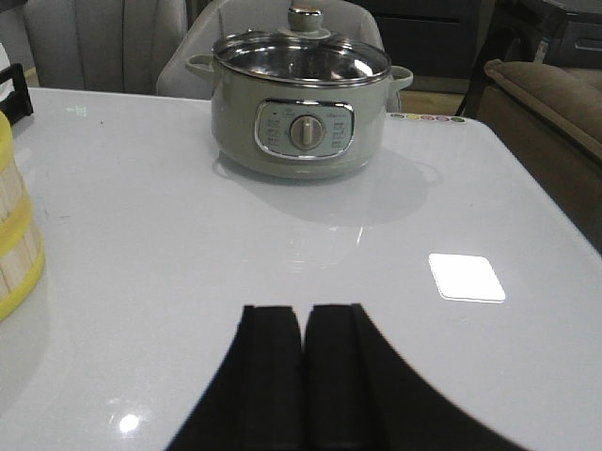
the point at (228, 319) distance to camera = 408 millimetres
far object the point at (409, 162) vs the point at (45, 48) = The point at (45, 48)
the point at (43, 195) to the point at (234, 282) dist = 273 millimetres
camera-nearest of the point at (234, 282) and the point at (205, 65) = The point at (234, 282)
estimated depth of the point at (43, 195) = 549 millimetres
true distance the point at (205, 65) to the point at (283, 271) = 339 millimetres
the point at (283, 271) z-depth = 466 millimetres
